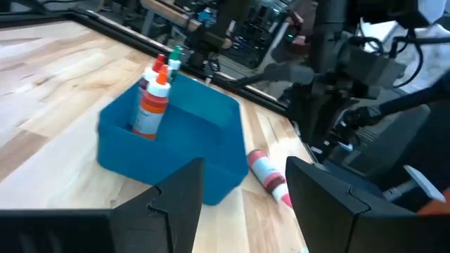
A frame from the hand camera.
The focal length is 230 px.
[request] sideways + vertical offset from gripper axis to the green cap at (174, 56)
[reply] left: 10.7 centimeters, up: 3.7 centimeters
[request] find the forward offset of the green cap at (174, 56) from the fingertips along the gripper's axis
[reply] ~33.5 centimeters
